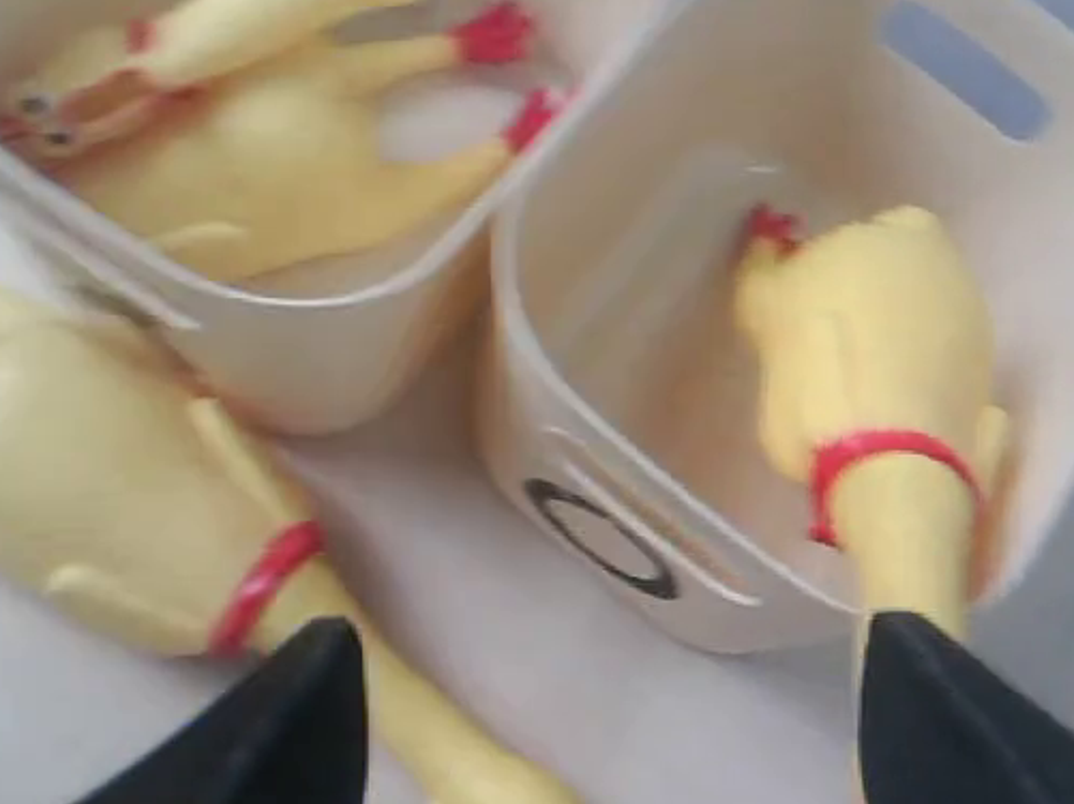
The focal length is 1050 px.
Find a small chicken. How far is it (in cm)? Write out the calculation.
Location: (260, 174)
Edge pixels: (280, 53), (335, 254)
Size in pixels = √((335 − 280)² + (254 − 53)²) = 208 px
Actual size ≈ 7.3 cm
Distance from the camera = focal length × actual size / size in pixels = 1050 × 7.3 / 208 = 36.9 cm
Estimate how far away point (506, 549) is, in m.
0.413
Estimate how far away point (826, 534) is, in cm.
31.6
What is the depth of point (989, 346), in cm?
35.3
